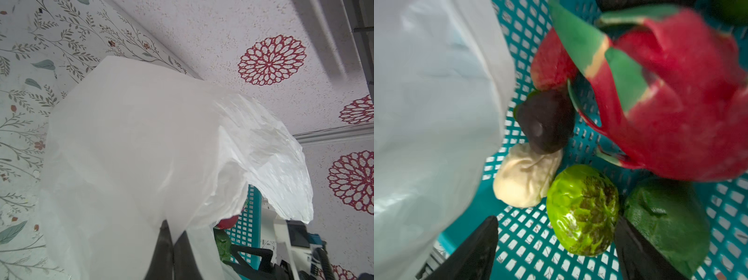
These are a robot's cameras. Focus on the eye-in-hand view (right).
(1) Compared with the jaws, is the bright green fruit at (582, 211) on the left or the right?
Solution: right
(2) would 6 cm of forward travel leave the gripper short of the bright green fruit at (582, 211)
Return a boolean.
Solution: False
